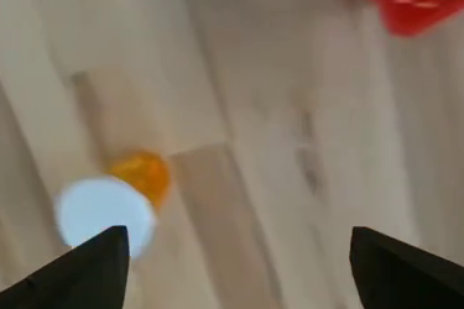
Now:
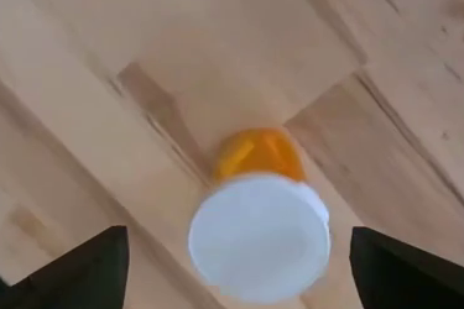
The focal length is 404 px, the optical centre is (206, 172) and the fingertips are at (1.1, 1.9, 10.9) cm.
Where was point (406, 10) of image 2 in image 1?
[269, 119]
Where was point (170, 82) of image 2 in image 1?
[104, 95]
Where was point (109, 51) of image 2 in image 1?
[71, 57]
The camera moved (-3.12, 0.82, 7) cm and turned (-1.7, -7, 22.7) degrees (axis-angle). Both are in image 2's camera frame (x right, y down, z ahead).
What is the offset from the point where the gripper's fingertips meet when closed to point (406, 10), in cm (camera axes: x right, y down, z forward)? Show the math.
In image 1: (269, 119)
Lens distortion: small
Corrected for the turn = (269, 119) rotated by (1.7, 7, -22.7) degrees = (291, 75)
Shift in x = 291 − 406 = -115 px
Pixels from centre = 291 − 206 = 85 px
Depth = (focal length × move right − pixels from centre × move ahead) / shift = (404 × (-3.12) − 85 × 7) / (-115) = (-1260.48 − 595) / (-115) = -1855.48 / (-115) = 16.1 cm
Right of the camera = (x − centre x) × depth / focal length = (406 − 206) × 16.1 / 404 = 8.0 cm
Down from the camera = (y − centre y) × depth / focal length = (10 − 172) × 16.1 / 404 = -6.5 cm
From the fingertips = (right, down, depth) − fingertips = (8.0, -6.5, 16.1) − (1.1, 1.9, 10.9) = (6.9, -8.4, 5.2) cm
Between the fingers? no
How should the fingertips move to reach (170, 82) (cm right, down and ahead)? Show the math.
In image 1: (104, 95)
Lens distortion: small
Corrected for the turn = (104, 95) rotated by (1.7, 7, -22.7) degrees = (130, 120)
Shift in x = 130 − 170 = -40 px
Pixels from centre = 130 − 206 = -76 px
Depth = (focal length × move right − pixels from centre × move ahead) / shift = (404 × (-3.12) − (-76) × 7) / (-40) = (-1260.48 − (-532)) / (-40) = -728.48 / (-40) = 18.2 cm
Right of the camera = (x − centre x) × depth / focal length = (170 − 206) × 18.2 / 404 = -1.6 cm
Down from the camera = (y − centre y) × depth / focal length = (82 − 172) × 18.2 / 404 = -4.1 cm
From the fingertips = (right, down, depth) − fingertips = (-1.6, -4.1, 18.2) − (1.1, 1.9, 10.9) = (-2.7, -6.0, 7.3) cm
Between the fingers? no
